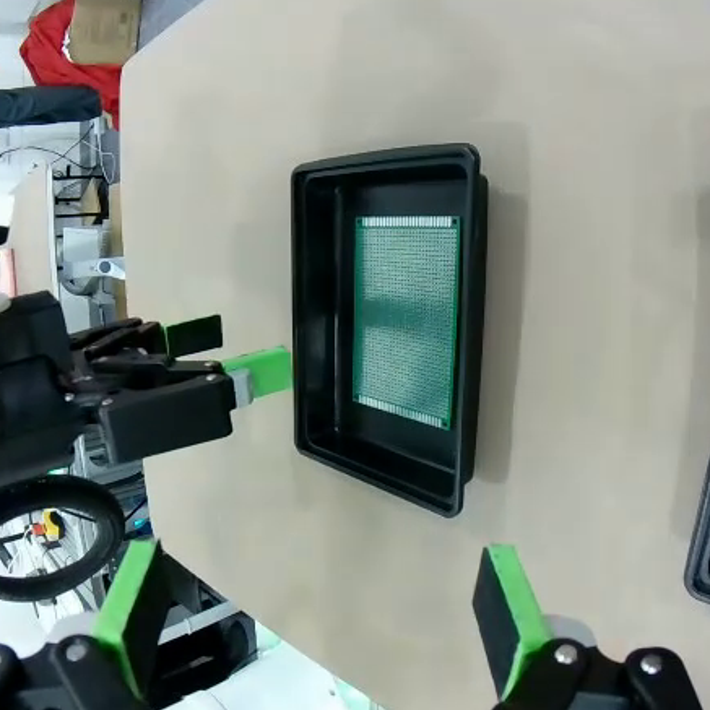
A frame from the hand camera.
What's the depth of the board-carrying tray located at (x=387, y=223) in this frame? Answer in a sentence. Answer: From the lens, the board-carrying tray located at (x=387, y=223) is about 33.4 cm away.
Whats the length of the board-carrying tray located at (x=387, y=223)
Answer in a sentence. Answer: Physically, the board-carrying tray located at (x=387, y=223) is about 18.9 cm in length.
